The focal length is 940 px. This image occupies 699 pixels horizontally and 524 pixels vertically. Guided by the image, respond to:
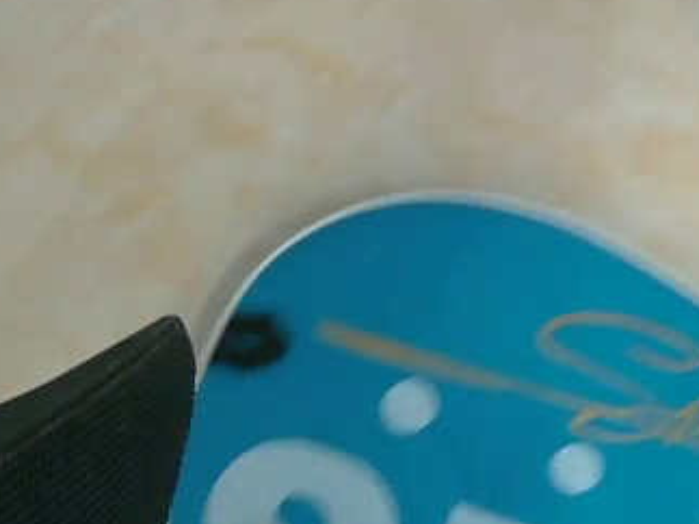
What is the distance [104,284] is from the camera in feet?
1.38

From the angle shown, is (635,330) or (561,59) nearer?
(635,330)

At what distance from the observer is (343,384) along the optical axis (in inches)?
15.46

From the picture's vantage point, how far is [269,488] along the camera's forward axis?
37.7cm

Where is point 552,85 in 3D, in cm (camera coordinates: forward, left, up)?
(47.6, -10.6, 9.2)

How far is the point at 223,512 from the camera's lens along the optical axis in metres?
0.37

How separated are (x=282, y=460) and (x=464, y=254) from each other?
0.12 metres

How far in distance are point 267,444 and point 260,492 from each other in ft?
0.06

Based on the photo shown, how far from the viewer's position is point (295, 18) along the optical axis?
18.60 inches

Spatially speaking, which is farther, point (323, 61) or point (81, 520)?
point (323, 61)

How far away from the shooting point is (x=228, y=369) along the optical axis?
392mm

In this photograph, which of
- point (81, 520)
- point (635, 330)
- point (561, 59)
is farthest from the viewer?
point (561, 59)

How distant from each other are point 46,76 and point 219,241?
0.368ft

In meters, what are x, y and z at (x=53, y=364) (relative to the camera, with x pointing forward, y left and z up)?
(0.409, 0.121, -0.042)

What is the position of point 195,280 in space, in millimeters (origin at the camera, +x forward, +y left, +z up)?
(427, 66, -8)

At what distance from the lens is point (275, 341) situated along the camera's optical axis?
0.40 meters

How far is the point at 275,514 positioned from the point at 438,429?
0.235 feet

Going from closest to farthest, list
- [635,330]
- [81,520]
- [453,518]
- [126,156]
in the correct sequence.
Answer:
[81,520]
[453,518]
[635,330]
[126,156]

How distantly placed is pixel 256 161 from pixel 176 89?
0.05 m

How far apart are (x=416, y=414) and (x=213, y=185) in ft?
0.47

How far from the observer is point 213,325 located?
421mm

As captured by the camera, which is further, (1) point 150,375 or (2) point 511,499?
(2) point 511,499

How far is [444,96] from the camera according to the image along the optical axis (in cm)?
46.7
